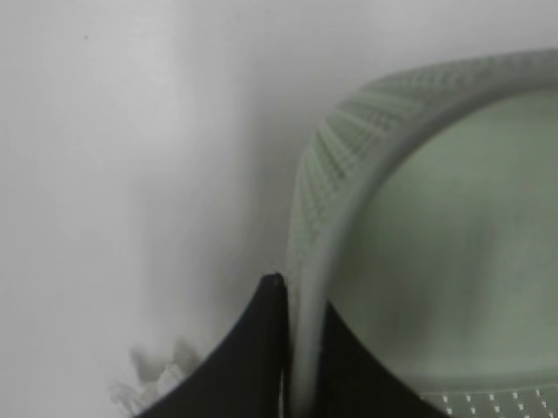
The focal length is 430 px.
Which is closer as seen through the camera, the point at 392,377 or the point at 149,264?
the point at 392,377

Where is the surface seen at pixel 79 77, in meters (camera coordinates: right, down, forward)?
(-0.083, -0.049, 0.179)

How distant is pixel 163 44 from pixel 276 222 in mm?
95

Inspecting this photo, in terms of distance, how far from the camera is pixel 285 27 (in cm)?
18.4

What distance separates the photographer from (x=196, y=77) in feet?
0.608

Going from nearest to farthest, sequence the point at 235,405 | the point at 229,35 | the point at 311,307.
the point at 235,405, the point at 311,307, the point at 229,35

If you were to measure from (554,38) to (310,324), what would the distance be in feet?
0.626

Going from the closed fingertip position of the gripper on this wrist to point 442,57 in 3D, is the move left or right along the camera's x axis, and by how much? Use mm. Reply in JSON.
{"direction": "right", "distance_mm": 72}

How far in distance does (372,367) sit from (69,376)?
201 mm

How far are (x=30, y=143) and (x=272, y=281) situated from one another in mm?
134

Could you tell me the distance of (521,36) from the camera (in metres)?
0.198

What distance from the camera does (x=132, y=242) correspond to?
20.4 centimetres

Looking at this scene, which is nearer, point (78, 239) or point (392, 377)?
point (392, 377)

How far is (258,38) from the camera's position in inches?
7.24

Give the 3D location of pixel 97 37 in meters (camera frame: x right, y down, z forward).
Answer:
(-0.074, -0.064, 0.175)

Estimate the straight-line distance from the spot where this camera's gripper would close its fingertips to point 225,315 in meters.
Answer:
0.111

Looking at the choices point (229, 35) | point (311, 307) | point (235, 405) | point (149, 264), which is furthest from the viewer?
point (149, 264)

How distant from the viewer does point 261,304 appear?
0.324ft

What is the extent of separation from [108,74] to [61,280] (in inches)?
3.93

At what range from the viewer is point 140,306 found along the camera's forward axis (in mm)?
215

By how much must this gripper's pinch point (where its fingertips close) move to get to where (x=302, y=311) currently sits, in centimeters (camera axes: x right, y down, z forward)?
(0.3, -0.6, -2.5)

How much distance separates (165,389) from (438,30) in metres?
0.209

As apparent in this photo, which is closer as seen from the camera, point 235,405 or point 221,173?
point 235,405

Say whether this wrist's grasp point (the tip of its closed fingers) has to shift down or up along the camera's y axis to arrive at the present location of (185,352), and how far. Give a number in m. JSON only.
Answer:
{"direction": "down", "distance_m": 0.051}

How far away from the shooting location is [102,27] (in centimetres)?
17.5

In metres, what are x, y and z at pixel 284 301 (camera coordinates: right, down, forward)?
(0.001, 0.026, 0.103)

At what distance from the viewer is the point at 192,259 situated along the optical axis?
21.1 centimetres
